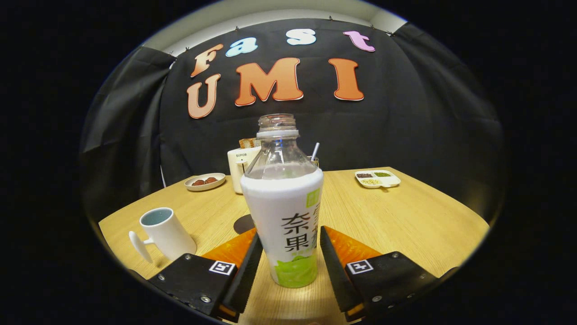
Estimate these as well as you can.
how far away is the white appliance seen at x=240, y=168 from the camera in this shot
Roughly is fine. about 17 inches
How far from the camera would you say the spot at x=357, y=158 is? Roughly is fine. about 26 inches
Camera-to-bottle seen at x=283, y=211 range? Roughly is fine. about 4 inches
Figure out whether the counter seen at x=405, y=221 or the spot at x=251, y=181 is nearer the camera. the spot at x=251, y=181
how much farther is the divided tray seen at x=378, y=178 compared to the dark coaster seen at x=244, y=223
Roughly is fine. about 6 inches
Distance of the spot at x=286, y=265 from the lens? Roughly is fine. about 4 inches
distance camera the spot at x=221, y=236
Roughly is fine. about 10 inches
